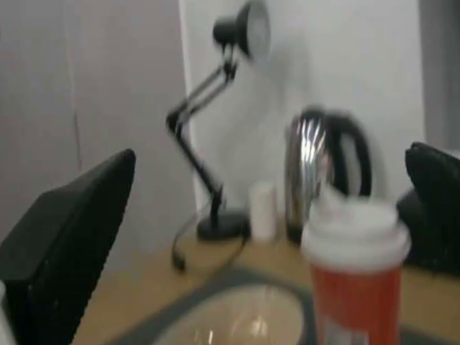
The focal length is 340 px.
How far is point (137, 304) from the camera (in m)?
0.639
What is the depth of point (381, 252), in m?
0.251
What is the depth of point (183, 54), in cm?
124.2
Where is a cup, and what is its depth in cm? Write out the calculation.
Pixel: (355, 240)
Opposite edges: (312, 280), (400, 280)
Span in the image = 400 - 312 = 88 px
Actual span ≈ 6.8 cm
Distance from the camera = focal length · actual span / span in the image = 340 · 6.8 / 88 = 26.3 cm
